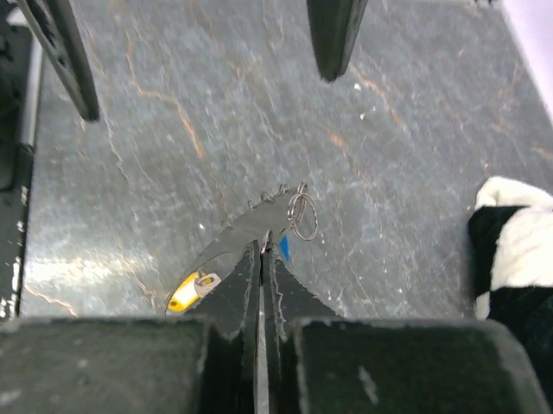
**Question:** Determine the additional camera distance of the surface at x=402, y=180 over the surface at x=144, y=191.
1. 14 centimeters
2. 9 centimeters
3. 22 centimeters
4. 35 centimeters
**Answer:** 2. 9 centimeters

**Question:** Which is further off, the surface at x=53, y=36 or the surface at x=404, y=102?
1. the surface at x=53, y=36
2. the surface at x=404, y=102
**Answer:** 2. the surface at x=404, y=102

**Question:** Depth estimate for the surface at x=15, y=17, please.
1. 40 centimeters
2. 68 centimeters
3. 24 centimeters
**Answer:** 1. 40 centimeters

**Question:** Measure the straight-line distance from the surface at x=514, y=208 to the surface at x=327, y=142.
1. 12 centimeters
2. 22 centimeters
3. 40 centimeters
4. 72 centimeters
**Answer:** 2. 22 centimeters

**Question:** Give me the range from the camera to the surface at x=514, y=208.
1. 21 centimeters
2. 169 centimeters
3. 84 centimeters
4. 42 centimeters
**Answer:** 4. 42 centimeters

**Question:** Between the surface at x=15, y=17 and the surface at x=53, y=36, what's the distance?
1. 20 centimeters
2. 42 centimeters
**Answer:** 2. 42 centimeters

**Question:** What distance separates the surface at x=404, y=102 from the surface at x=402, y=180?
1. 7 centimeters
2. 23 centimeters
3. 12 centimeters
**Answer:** 3. 12 centimeters

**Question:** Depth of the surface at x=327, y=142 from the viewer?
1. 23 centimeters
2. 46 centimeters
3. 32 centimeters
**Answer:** 2. 46 centimeters

